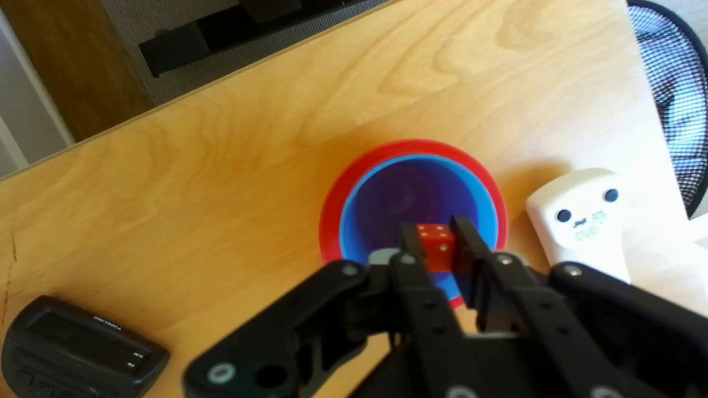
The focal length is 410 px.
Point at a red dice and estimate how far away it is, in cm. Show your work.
Pixel: (437, 245)
Endpoints: (433, 224), (445, 272)
Span in pixels = sqrt((445 - 433)^2 + (272 - 224)^2) = 49 px
Actual span: about 2.0 cm
Distance = focal length * actual span / span in pixels = 410 * 2.0 / 49 = 16.7 cm
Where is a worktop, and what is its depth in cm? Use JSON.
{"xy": [249, 166], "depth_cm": 28.9}
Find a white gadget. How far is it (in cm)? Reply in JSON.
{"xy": [581, 224], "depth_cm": 26.5}
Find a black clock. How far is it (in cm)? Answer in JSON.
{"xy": [86, 351], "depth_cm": 27.6}
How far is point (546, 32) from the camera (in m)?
0.281
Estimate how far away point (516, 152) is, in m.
0.296
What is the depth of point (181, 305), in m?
0.307
